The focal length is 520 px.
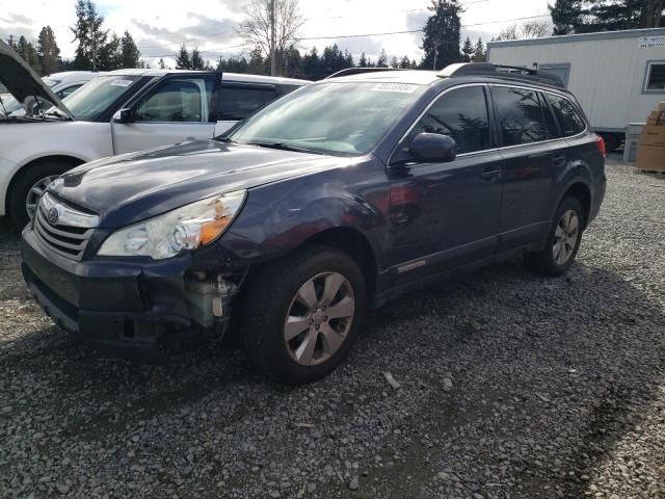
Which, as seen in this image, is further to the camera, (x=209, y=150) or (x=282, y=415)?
(x=209, y=150)

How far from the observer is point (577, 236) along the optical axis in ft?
16.6

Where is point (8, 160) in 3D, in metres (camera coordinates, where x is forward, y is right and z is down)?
(4.98, -3.11, -0.85)

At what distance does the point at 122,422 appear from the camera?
8.23 ft

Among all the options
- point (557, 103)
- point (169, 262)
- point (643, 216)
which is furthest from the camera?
point (643, 216)

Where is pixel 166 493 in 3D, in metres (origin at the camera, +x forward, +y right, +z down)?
(2.09, -0.67, 0.98)

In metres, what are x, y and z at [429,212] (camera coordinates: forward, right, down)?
(3.30, 0.62, -0.23)

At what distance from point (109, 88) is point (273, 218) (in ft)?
15.2

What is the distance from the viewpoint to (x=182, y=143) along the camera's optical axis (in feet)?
12.5

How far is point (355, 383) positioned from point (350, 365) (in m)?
0.20

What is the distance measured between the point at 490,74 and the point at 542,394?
250 cm

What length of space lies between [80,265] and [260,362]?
0.98 meters

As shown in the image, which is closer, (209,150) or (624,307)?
(209,150)

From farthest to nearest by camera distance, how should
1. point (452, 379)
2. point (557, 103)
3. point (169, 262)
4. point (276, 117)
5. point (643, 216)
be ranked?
point (643, 216), point (557, 103), point (276, 117), point (452, 379), point (169, 262)

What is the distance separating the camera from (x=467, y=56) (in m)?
71.1

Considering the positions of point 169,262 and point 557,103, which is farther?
point 557,103

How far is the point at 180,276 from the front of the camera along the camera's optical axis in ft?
7.64

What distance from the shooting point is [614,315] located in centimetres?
410

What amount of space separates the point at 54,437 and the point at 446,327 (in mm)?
2497

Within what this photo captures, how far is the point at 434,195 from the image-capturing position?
3.31 m

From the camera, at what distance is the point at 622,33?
16.1 metres

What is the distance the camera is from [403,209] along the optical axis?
3.14 metres

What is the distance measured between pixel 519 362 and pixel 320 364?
1310 mm
